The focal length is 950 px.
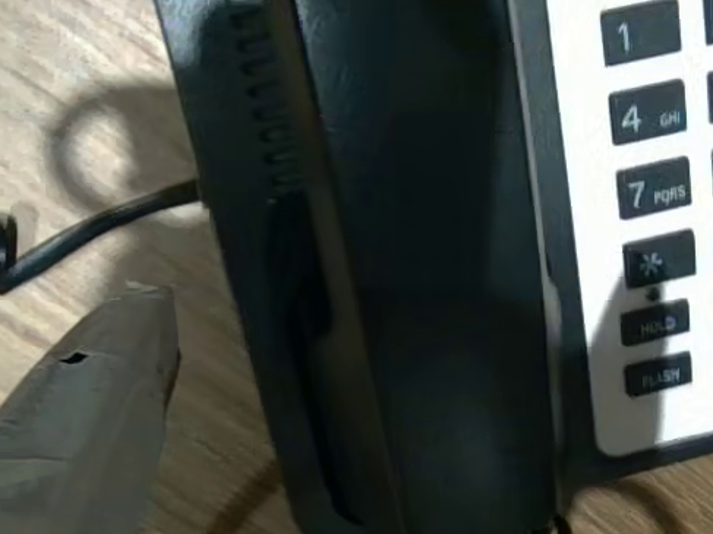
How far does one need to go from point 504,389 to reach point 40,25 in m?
0.13

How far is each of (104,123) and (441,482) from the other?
11.6 centimetres

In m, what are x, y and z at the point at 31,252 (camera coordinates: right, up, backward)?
(-0.074, 0.003, -0.225)

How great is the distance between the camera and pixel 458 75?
0.512 ft

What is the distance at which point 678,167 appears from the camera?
19.2 centimetres

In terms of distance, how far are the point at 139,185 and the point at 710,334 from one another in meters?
0.13

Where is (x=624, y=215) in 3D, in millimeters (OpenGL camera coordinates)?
(55, 10, -193)

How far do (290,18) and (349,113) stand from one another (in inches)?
0.66

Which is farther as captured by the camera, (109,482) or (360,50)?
(360,50)

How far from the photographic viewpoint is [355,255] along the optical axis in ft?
0.53

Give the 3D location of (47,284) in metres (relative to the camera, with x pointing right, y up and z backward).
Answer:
(-0.073, -0.005, -0.231)

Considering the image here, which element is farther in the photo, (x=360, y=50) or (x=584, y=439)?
(x=584, y=439)

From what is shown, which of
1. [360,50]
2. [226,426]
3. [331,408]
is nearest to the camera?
[360,50]

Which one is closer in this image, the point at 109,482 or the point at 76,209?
the point at 109,482

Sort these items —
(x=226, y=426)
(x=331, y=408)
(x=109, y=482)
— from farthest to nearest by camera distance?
(x=226, y=426), (x=331, y=408), (x=109, y=482)

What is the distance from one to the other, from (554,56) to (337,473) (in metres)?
0.10

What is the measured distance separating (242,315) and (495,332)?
57mm

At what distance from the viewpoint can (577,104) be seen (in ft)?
0.61

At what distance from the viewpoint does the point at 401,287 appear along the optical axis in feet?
0.54

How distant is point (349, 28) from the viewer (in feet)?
0.50

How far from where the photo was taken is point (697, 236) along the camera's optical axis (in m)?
0.20

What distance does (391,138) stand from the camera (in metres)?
0.16

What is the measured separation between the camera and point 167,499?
240mm
